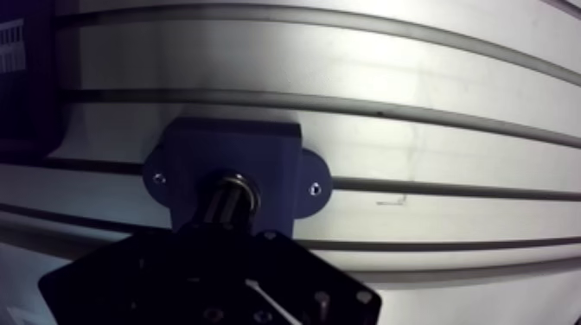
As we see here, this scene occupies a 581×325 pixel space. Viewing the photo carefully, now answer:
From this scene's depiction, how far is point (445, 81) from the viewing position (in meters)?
0.180

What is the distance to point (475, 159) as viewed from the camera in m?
0.202

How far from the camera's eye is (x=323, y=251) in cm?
23.4

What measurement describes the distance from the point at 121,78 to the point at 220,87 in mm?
64

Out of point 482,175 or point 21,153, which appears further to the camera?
point 482,175

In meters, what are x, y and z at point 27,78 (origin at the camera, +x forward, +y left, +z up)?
(0.167, 0.176, 0.063)

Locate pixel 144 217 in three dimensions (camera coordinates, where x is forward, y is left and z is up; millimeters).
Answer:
(220, 102, -33)

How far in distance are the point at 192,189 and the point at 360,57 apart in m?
0.120

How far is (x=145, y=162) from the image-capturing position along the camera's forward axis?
0.193m

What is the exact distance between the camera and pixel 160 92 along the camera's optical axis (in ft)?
0.616

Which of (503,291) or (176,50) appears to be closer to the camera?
(176,50)

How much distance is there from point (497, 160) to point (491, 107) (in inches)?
1.61

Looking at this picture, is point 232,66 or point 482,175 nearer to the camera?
point 232,66

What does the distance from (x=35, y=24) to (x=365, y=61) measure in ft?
0.683

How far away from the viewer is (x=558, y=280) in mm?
247

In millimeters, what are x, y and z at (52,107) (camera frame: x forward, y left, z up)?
(173, 152, 41)

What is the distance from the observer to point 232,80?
0.594ft

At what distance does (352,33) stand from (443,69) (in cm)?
6.0

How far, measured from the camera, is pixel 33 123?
0.160m

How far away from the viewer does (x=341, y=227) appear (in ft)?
0.733

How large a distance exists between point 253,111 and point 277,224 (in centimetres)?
6.7
